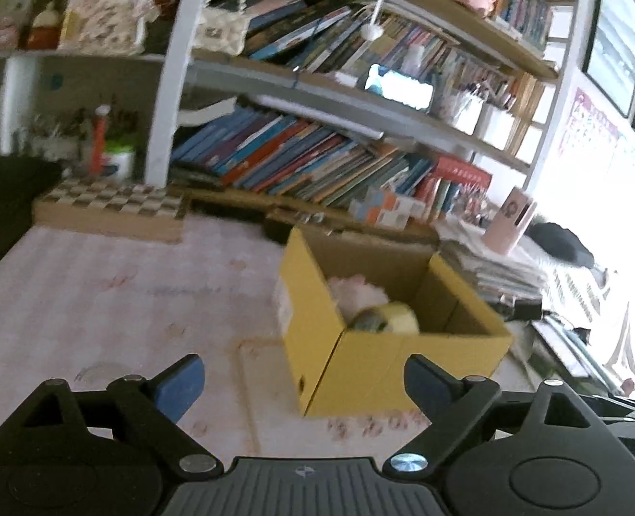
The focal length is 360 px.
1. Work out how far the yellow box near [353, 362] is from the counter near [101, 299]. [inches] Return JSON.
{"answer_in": 12.3}
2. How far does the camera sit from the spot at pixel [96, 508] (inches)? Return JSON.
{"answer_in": 1.6}
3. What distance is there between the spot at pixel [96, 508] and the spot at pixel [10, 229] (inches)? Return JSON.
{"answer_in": 22.5}
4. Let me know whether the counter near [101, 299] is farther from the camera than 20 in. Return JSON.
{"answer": false}
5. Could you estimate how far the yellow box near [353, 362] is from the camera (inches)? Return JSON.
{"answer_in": 11.8}
